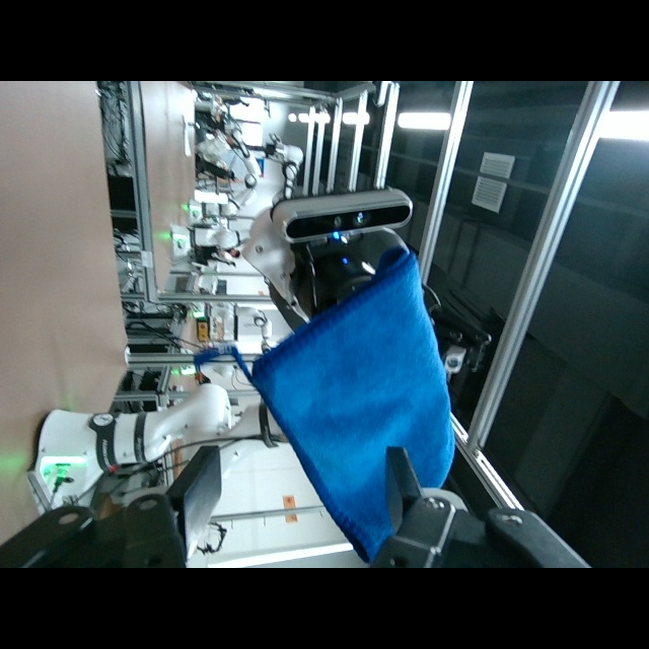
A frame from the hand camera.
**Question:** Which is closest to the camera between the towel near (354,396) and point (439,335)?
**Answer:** the towel near (354,396)

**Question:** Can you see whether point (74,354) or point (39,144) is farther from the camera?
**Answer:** point (74,354)

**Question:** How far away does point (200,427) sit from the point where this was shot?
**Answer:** about 93.3 cm

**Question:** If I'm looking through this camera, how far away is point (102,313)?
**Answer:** about 125.0 cm

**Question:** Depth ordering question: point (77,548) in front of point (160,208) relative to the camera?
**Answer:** yes

